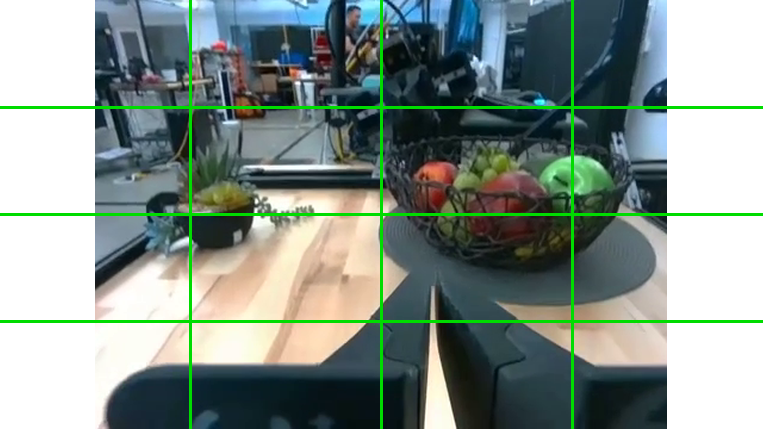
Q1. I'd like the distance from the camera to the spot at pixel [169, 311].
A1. about 43 centimeters

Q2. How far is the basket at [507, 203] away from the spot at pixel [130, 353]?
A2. about 40 centimeters

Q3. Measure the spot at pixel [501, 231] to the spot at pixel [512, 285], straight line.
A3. about 7 centimeters

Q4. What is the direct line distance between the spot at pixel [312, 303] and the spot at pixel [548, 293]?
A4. about 26 centimeters

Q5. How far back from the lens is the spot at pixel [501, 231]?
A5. about 43 centimeters

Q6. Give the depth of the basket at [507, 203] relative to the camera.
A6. about 41 centimeters

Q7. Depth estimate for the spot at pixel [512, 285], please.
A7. about 44 centimeters

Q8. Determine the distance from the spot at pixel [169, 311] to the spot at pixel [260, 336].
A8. about 12 centimeters

